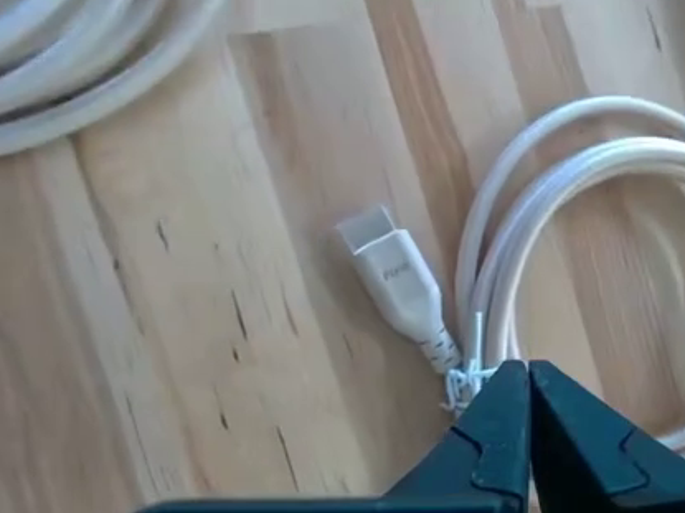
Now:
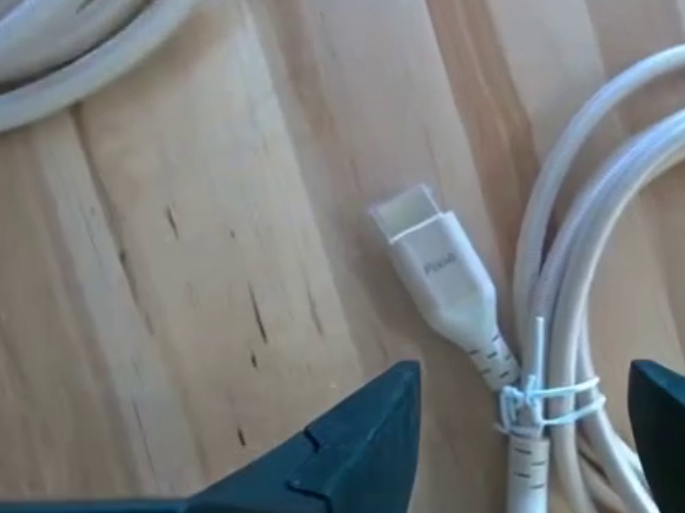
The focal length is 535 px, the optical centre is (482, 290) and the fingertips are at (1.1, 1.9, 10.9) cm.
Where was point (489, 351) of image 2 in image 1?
[436, 341]
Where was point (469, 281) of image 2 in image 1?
[420, 285]
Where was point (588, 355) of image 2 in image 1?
[515, 342]
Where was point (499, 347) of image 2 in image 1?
[444, 338]
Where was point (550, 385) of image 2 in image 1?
[487, 366]
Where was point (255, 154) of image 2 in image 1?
[236, 176]
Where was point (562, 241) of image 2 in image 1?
[493, 253]
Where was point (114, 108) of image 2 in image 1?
[110, 134]
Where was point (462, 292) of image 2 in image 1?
[415, 294]
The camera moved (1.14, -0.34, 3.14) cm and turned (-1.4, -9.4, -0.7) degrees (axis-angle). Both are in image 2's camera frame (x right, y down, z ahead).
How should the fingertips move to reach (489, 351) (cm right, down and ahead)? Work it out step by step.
In image 1: (436, 341)
Lens distortion: small
With the camera's turn undone = (436, 341) rotated by (1.4, 9.4, 0.7) degrees = (523, 328)
Parallax in x = 523 - 489 = 34 px
Pixels from centre = 523 - 482 = 41 px
Depth = (focal length × move right - pixels from centre × move ahead) / parallax = (535 × 1.14 - 41 × 3.14) / 34 = (609.9 - 128.74) / 34 = 481.16 / 34 = 14.2 cm
Right of the camera = (x - centre x) × depth / focal length = (489 - 482) × 14.2 / 535 = 0.2 cm
Down from the camera = (y - centre y) × depth / focal length = (351 - 290) × 14.2 / 535 = 1.6 cm
From the fingertips = (right, down, depth) - fingertips = (0.2, 1.6, 14.2) - (1.1, 1.9, 10.9) = (-0.9, -0.3, 3.3) cm
Between the fingers? no
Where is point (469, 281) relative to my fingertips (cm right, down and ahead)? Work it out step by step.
In image 1: (420, 285)
Lens distortion: small
With the camera's turn undone = (420, 285) rotated by (1.4, 9.4, 0.7) degrees = (508, 272)
Parallax in x = 508 - 469 = 39 px
Pixels from centre = 508 - 482 = 26 px
Depth = (focal length × move right - pixels from centre × move ahead) / parallax = (535 × 1.14 - 26 × 3.14) / 39 = (609.9 - 81.64) / 39 = 528.26 / 39 = 13.5 cm
Right of the camera = (x - centre x) × depth / focal length = (469 - 482) × 13.5 / 535 = -0.3 cm
Down from the camera = (y - centre y) × depth / focal length = (281 - 290) × 13.5 / 535 = -0.2 cm
From the fingertips = (right, down, depth) - fingertips = (-0.3, -0.2, 13.5) - (1.1, 1.9, 10.9) = (-1.4, -2.1, 2.6) cm
Between the fingers? no
